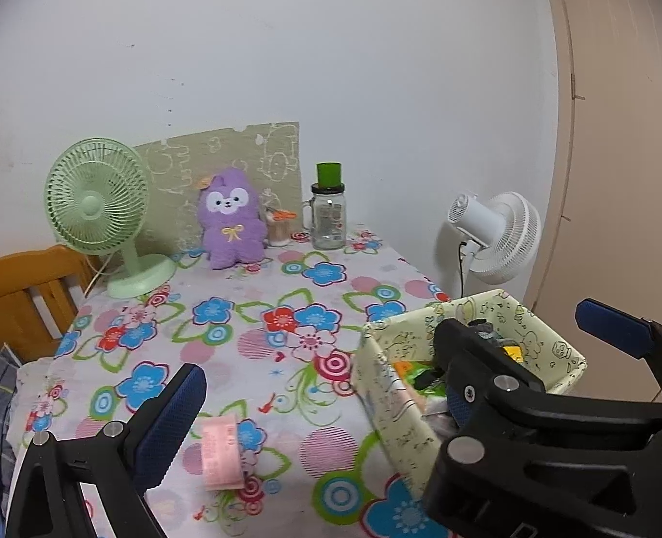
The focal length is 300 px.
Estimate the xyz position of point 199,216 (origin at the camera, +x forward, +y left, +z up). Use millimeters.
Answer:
(603, 287, 119)

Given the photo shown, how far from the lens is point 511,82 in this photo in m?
0.756

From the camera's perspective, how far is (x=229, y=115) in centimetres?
59.2

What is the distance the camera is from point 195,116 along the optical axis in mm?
564

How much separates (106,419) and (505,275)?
91.7 cm

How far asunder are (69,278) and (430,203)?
1.080 m

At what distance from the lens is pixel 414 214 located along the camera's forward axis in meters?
0.870

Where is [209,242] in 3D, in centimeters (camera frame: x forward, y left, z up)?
(58.4, 25.2, 5.7)

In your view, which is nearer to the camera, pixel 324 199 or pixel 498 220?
pixel 324 199

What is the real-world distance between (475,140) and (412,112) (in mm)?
262

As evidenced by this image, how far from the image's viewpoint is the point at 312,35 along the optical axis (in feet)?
1.822

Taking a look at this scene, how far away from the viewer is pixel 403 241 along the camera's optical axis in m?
0.899

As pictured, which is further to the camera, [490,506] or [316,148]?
[316,148]

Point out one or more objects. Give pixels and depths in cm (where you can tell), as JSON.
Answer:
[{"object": "wooden chair", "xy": [7, 292]}, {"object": "small orange-topped jar", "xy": [279, 227], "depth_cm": 66.5}, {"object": "green desk fan", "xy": [102, 205], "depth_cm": 38.0}, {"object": "white fan", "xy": [498, 237], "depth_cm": 74.8}, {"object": "pink folded cloth", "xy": [220, 452], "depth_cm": 23.8}, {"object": "purple plush toy", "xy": [230, 222], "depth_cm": 58.3}]

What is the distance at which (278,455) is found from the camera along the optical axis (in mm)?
249

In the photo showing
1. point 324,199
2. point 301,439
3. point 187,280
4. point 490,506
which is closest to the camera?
point 490,506

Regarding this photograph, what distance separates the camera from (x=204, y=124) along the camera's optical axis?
0.580 meters

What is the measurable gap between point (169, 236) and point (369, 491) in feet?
2.258
